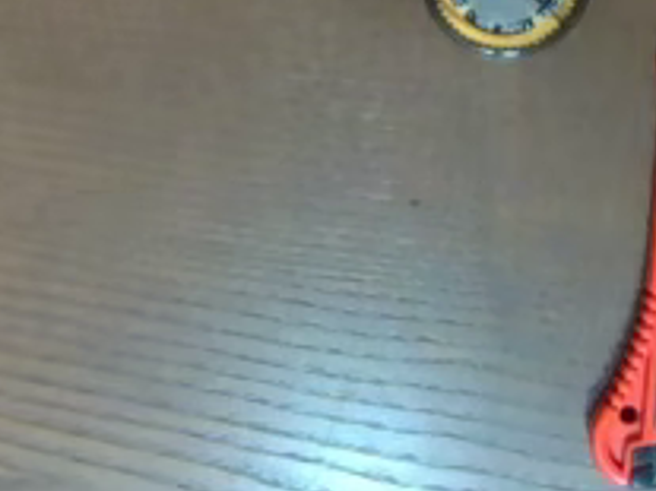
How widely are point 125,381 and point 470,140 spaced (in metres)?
0.125

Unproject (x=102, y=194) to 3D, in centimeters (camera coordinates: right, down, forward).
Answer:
(-6.6, -1.6, 31.0)

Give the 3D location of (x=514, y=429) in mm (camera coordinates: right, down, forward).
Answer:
(54, 52, 301)

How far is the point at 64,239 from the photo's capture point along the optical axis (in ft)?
1.029

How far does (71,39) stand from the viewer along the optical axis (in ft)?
1.006

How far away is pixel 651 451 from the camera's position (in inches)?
11.29

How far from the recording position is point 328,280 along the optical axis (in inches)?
11.96

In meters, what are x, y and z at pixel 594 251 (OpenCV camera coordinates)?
(0.076, 0.002, 0.292)

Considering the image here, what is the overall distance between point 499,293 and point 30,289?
140 millimetres

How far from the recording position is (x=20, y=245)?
1.035 feet

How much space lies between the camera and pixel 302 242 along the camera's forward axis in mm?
304

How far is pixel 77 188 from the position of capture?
0.311m

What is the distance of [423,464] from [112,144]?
0.131 meters

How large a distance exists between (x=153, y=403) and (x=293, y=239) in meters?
0.065

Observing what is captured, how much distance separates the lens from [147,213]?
0.309 metres

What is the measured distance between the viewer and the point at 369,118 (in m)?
0.297

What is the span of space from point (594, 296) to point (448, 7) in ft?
0.302

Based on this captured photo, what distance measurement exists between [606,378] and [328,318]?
8.2 centimetres
